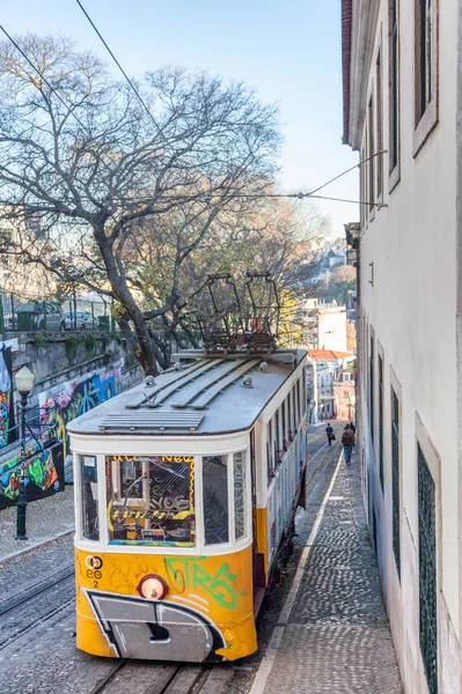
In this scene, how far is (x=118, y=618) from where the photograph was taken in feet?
27.3

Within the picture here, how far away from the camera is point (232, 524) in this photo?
820cm

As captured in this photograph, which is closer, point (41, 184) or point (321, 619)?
point (321, 619)

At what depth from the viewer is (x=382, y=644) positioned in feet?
29.8

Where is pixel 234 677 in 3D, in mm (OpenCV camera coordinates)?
(34, 3234, 8320)

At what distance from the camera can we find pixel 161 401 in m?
9.13

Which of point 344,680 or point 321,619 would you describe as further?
point 321,619

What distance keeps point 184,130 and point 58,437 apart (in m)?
8.77

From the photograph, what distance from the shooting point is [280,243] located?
115 feet

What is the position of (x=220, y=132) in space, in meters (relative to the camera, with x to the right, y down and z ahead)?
(-0.28, -5.68, 22.47)

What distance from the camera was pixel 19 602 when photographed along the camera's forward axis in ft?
36.7

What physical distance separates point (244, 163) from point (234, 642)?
17030mm

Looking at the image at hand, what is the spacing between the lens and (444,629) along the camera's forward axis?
4.91 m

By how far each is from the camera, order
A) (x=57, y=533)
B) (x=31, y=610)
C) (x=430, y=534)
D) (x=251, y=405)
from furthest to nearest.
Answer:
1. (x=57, y=533)
2. (x=31, y=610)
3. (x=251, y=405)
4. (x=430, y=534)

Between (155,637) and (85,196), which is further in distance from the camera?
(85,196)

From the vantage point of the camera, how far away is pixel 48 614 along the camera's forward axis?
417 inches

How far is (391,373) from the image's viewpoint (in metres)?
8.92

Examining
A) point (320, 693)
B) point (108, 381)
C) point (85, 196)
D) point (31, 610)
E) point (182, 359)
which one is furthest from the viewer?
point (108, 381)

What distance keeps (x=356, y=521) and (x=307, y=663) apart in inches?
374

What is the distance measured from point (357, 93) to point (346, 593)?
10593mm

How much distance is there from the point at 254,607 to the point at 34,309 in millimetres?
18458

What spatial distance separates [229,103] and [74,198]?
5.24 m

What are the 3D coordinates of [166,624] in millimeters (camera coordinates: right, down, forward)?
(-625, 2673, 8195)
